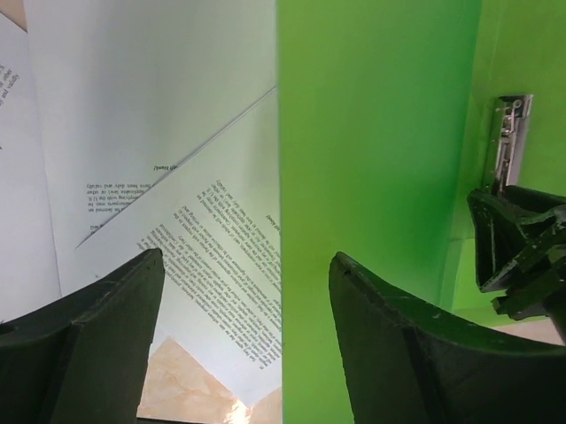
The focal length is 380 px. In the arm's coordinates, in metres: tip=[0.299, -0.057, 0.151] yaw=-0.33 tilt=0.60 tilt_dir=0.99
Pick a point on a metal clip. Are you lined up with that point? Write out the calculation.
Metal clip: at (511, 115)
Spot straight below the gripper: (212, 187)
Error right in the picture ≈ 0.227 m
Error up in the picture ≈ 0.049 m
Picture right, in the arm's axes = (cos(yaw), sin(yaw)) = (cos(-0.33), sin(-0.33)) = (0.946, -0.324)
Picture up, in the arm's axes = (-sin(yaw), cos(yaw)) = (0.324, 0.946)
Move = error right · picture right + error up · picture up = 0.227 · (0.946, -0.324) + 0.049 · (0.324, 0.946) = (0.231, -0.027) m
Goal = tip + move = (0.299, -0.057) + (0.231, -0.027) = (0.530, -0.084) m
Length of the move = √(0.231² + (-0.027)²) = 0.233 m
Lined up (within 0.02 m)? 0.233 ≥ 0.02, so no
